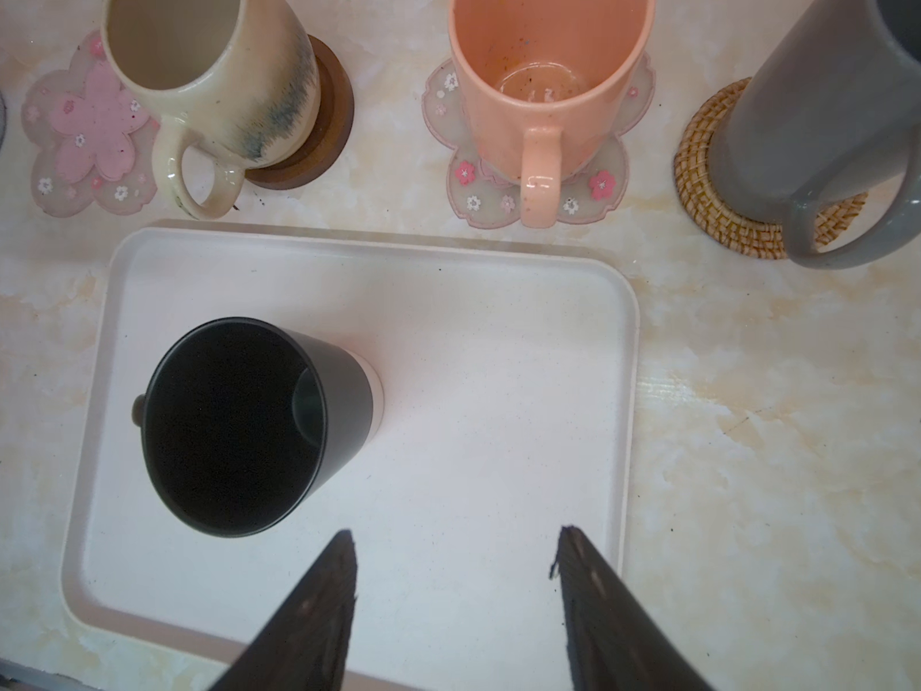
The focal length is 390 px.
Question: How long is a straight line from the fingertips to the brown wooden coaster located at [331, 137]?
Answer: Roughly 26.8 centimeters.

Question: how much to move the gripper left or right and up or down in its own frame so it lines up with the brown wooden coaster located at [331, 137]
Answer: Left 8.4 centimeters / up 7.9 centimeters.

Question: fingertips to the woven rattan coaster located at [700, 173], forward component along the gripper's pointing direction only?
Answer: Roughly 19.2 centimeters.

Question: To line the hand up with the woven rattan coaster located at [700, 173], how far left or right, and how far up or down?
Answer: Right 15.5 centimeters / up 6.1 centimeters.

